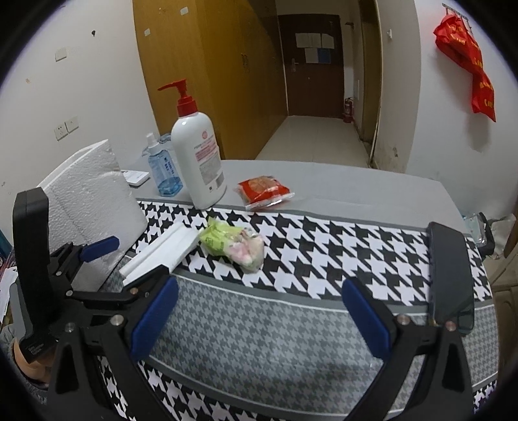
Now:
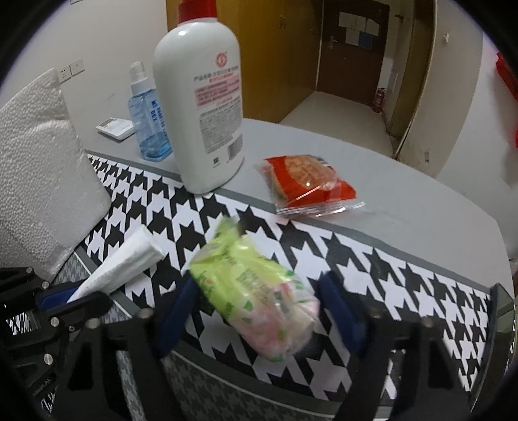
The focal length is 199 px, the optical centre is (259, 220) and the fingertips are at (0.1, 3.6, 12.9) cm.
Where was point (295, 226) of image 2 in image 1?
[258, 214]
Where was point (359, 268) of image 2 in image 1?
[295, 227]
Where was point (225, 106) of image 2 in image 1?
[210, 158]
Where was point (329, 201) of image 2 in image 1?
[273, 197]
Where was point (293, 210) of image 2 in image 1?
[253, 205]
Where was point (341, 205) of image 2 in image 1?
[280, 198]
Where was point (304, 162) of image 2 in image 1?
[259, 180]
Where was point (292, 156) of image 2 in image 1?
[253, 179]
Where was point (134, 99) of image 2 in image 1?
[151, 157]
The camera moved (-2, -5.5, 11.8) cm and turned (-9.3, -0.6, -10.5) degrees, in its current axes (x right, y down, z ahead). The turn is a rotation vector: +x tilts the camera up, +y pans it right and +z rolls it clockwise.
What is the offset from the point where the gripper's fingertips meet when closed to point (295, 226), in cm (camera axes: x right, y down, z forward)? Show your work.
Match in image 1: (258, 214)
Lens distortion: small
Without the rotation = (258, 214) rotated by (9.3, 0.6, 10.5) degrees = (264, 182)
Parallax in y = 182 − 226 = -44 px
Pixels from centre = 182 − 220 = -38 px
Depth = (focal length × move down − pixels from centre × move ahead) ÷ parallax = (199 × (-5.5) − (-38) × 11.8) ÷ (-44) = (-1094.5 − (-448.4)) ÷ (-44) = -646.1 ÷ (-44) = 14.7 cm
Right of the camera = (x − centre x) × depth ÷ focal length = (295 − 259) × 14.7 ÷ 199 = 2.7 cm
Down from the camera = (y − centre y) × depth ÷ focal length = (226 − 220) × 14.7 ÷ 199 = 0.4 cm
From the fingertips = (right, down, depth) − fingertips = (2.7, 0.4, 14.7) − (0.1, 3.6, 12.9) = (2.6, -3.2, 1.8) cm
Would closing now pinch that exact spot? no
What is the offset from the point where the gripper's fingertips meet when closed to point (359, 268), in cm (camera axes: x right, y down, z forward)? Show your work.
Match in image 1: (295, 227)
Lens distortion: significant, but it mostly cancels in the depth
Without the rotation = (295, 227) rotated by (9.3, 0.6, 10.5) degrees = (298, 201)
Parallax in y = 201 − 268 = -67 px
Pixels from centre = 201 − 220 = -19 px
Depth = (focal length × move down − pixels from centre × move ahead) ÷ parallax = (199 × (-5.5) − (-19) × 11.8) ÷ (-67) = (-1094.5 − (-224.2)) ÷ (-67) = -870.3 ÷ (-67) = 13.0 cm
Right of the camera ≈ 7.4 cm
Down from the camera ≈ 3.5 cm
From the fingertips = (right, down, depth) − fingertips = (7.4, 3.5, 13.0) − (0.1, 3.6, 12.9) = (7.3, -0.1, 0.1) cm
Would closing now pinch that exact spot? no
